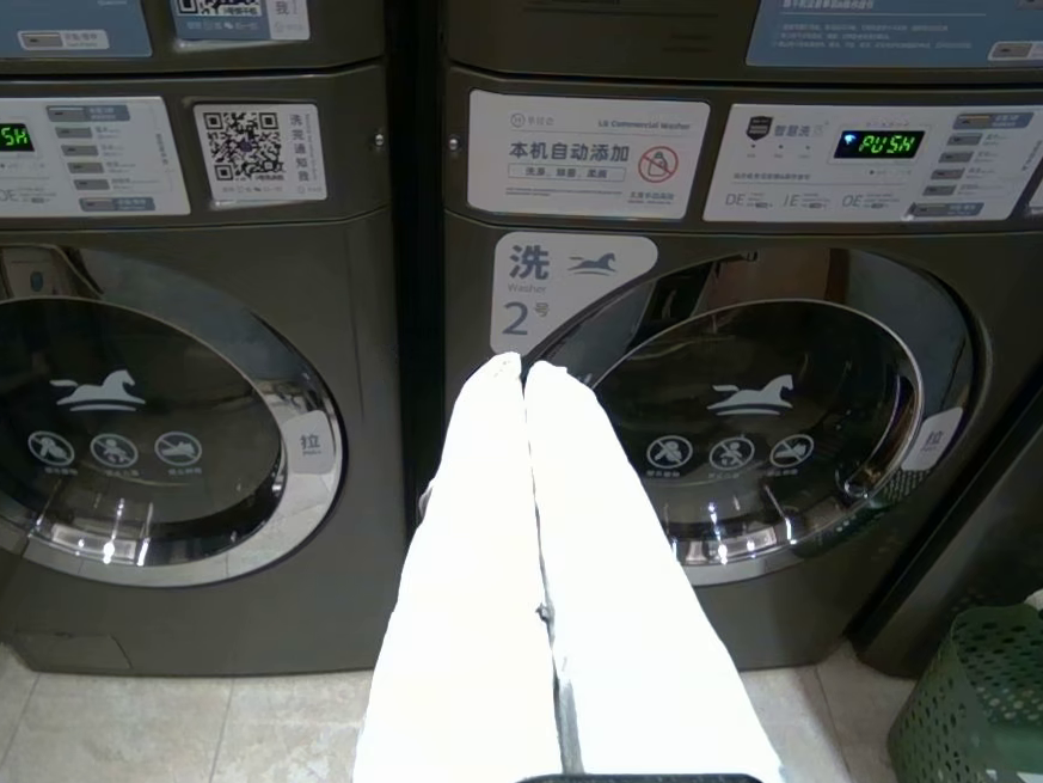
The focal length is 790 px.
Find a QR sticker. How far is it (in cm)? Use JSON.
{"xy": [262, 141], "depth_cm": 65.9}
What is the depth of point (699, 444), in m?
0.941
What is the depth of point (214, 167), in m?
0.672
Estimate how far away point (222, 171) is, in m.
0.675
